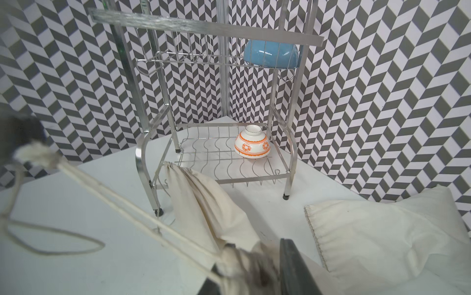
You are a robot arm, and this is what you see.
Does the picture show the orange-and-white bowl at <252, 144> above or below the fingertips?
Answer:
above
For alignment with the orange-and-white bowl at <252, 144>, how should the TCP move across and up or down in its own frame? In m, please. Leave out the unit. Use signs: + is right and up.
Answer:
(+0.019, -0.105)
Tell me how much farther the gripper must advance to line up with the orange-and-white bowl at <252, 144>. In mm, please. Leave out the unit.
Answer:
370
